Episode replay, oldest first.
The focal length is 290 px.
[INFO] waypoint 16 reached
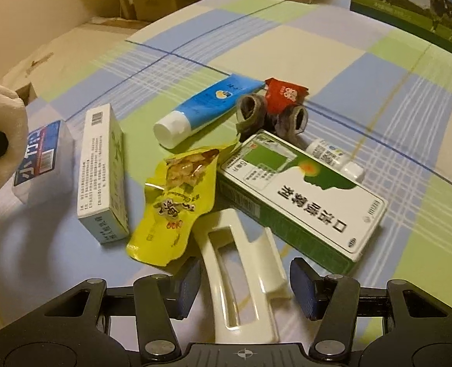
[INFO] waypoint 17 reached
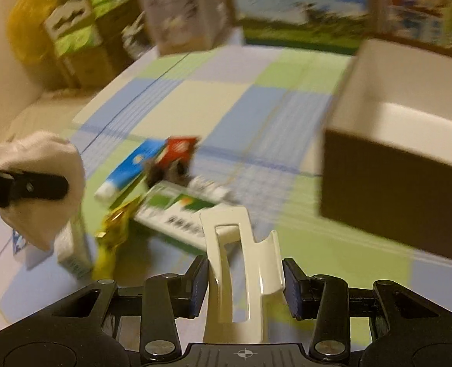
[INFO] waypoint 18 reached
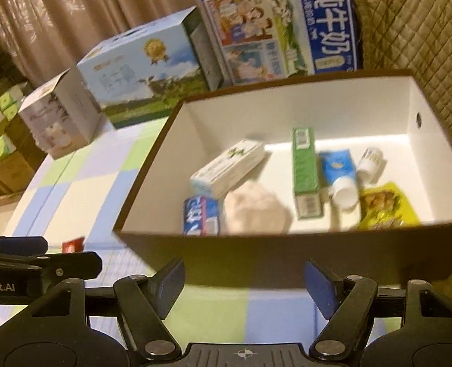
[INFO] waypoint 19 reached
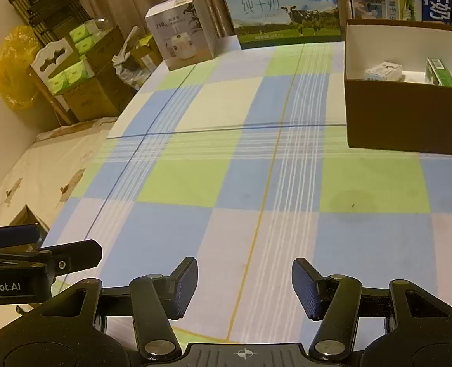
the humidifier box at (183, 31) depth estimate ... 68.0 cm.
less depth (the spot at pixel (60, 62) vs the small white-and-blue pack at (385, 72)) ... The small white-and-blue pack at (385, 72).
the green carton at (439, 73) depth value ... 37.4 cm.
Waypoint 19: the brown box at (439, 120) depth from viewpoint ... 30.3 cm.
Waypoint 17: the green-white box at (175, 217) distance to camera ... 29.4 cm.
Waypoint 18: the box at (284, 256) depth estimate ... 23.7 cm.
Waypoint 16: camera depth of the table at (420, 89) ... 29.6 cm.
